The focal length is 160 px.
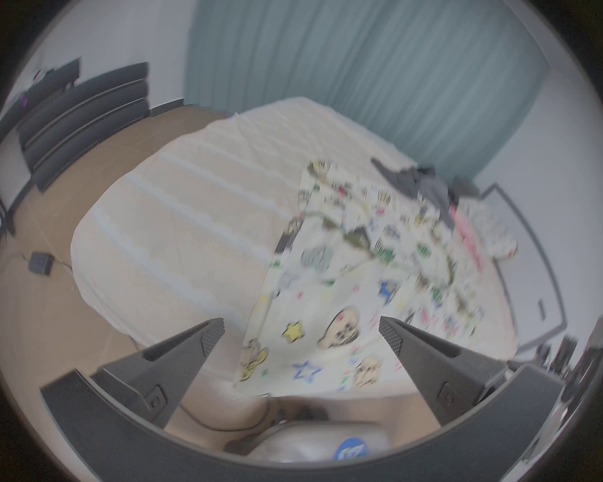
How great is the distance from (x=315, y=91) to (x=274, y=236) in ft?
5.140

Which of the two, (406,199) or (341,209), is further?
(406,199)

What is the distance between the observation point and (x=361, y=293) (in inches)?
8.00

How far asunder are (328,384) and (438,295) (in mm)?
298

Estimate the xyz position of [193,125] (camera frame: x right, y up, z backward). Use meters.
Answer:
(-0.929, 1.004, -1.065)

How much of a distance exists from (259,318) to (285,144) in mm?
398

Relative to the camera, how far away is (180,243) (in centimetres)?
15.6

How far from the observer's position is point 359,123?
123.9cm

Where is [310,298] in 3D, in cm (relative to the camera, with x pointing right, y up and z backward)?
(1.2, -6.5, -17.8)

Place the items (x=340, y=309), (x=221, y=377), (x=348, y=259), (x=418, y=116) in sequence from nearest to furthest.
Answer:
(x=221, y=377)
(x=340, y=309)
(x=348, y=259)
(x=418, y=116)

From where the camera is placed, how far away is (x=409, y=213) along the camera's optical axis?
0.407 m

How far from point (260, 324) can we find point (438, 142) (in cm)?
200.9

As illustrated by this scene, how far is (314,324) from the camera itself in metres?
0.163

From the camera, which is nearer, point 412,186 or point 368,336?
point 368,336

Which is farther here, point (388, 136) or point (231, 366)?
point (388, 136)

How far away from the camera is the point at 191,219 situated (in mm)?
176

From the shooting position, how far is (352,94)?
1.055 meters

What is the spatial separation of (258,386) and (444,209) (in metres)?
0.739

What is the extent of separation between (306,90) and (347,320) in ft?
5.500

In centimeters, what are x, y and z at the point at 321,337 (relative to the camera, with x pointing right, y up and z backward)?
(2.2, -10.3, -15.7)

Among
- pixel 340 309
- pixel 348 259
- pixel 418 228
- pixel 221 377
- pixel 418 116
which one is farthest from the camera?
pixel 418 116

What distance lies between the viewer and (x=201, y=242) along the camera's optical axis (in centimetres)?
16.6

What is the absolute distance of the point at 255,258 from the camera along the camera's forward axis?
0.182m
